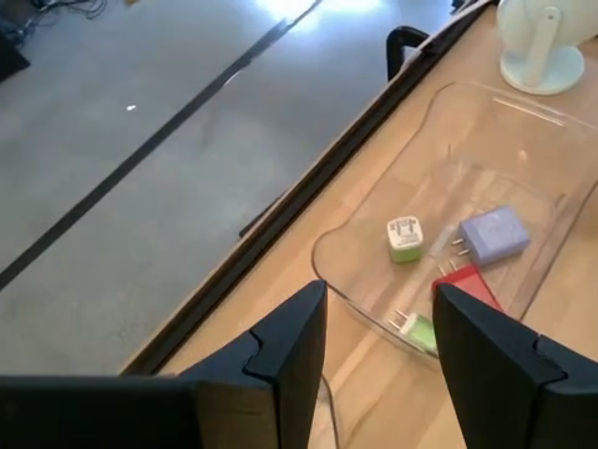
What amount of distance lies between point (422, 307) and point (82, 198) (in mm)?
1717

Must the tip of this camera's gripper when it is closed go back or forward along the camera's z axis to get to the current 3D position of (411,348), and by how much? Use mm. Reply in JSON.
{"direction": "forward", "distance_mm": 274}

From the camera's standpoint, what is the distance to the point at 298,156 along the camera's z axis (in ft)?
5.34

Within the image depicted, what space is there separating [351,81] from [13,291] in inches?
62.12

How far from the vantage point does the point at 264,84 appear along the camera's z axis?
73.93 inches

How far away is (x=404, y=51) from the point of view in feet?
1.89

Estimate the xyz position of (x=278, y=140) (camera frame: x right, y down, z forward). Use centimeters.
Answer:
(-8.1, -34.8, 169.2)

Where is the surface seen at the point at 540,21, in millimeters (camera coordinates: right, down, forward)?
(265, -223, 416)

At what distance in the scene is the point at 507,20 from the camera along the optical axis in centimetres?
46.2

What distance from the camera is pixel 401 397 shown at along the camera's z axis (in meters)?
0.36

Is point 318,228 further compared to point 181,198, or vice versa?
point 181,198

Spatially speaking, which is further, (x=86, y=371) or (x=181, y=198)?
(x=181, y=198)

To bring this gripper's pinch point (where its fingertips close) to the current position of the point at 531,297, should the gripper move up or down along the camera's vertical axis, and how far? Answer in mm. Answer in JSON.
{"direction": "down", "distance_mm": 52}

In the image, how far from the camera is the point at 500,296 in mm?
384

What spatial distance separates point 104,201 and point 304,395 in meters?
1.84

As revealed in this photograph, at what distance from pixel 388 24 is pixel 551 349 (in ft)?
7.00

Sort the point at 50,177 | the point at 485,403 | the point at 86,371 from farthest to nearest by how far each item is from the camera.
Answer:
1. the point at 50,177
2. the point at 86,371
3. the point at 485,403

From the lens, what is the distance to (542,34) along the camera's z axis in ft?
1.39

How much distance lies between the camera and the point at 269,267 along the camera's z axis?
0.46m

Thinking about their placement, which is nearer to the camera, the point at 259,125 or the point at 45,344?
the point at 45,344

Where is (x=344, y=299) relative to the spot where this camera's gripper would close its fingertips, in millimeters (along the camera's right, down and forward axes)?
(27, 59, 313)

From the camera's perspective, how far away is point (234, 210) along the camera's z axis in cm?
156.7

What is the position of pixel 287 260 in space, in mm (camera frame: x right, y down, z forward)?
(-12, 40, 459)

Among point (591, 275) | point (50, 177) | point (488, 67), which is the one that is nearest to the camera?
point (591, 275)

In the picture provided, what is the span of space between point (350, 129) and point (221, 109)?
1457 millimetres

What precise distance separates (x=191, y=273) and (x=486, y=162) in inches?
47.32

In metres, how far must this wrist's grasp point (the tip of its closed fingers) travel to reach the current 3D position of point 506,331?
0.04
